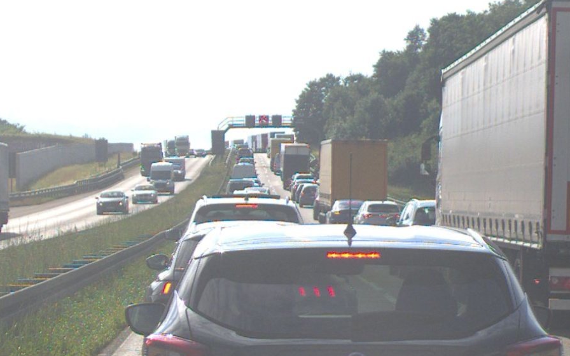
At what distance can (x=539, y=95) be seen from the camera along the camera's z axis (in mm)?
27725

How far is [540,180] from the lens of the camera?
89.4 ft

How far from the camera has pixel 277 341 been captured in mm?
7423

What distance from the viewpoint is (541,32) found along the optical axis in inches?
1098

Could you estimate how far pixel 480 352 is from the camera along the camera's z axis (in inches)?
292

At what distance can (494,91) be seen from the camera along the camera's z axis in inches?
1294

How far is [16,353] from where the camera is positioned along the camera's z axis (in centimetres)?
1570
